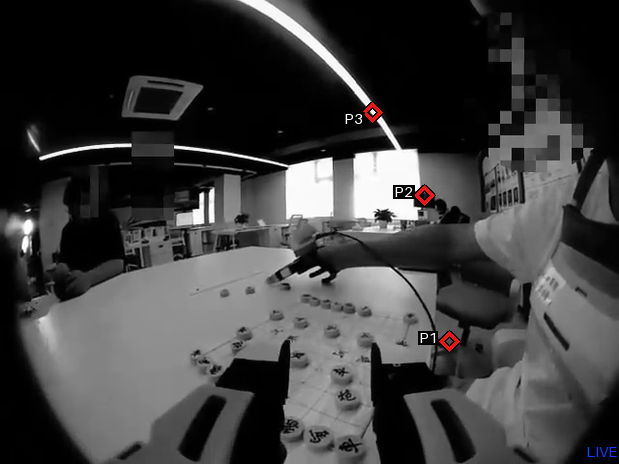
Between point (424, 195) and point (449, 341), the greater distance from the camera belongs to point (424, 195).
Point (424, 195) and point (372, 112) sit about 7.1 feet from each other.
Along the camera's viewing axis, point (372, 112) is 8.3 feet out.
